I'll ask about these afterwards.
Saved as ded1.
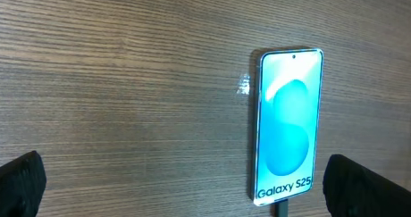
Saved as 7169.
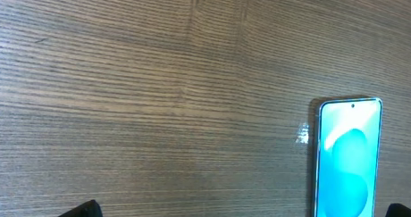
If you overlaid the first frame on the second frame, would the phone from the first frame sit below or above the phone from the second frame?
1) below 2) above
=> 2)
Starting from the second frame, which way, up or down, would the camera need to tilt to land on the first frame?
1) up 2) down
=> 2)
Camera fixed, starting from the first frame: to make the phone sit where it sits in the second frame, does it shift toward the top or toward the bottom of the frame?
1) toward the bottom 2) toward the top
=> 1)
